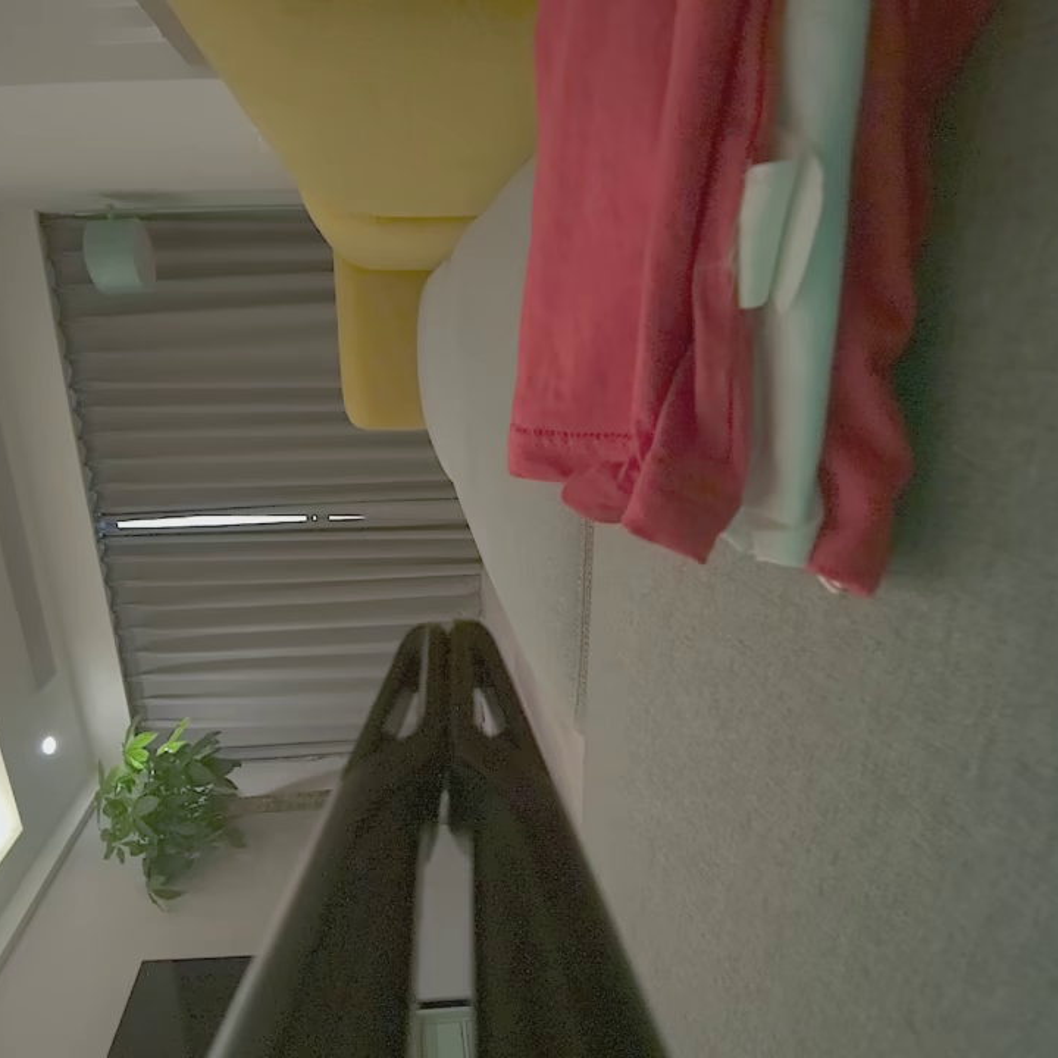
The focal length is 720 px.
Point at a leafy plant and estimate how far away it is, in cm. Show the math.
Location: (168, 791)
Edges: (106, 820), (229, 807)
Size in the image = √((229 - 106)² + (820 - 807)²) = 124 px
Real size ≈ 55.8 cm
Distance = focal length × real size / size in the image = 720 × 55.8 / 124 = 324.0 cm
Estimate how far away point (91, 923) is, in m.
3.182
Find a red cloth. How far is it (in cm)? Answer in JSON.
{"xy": [592, 313], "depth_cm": 19.6}
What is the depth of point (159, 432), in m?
3.630
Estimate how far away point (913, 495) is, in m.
0.150
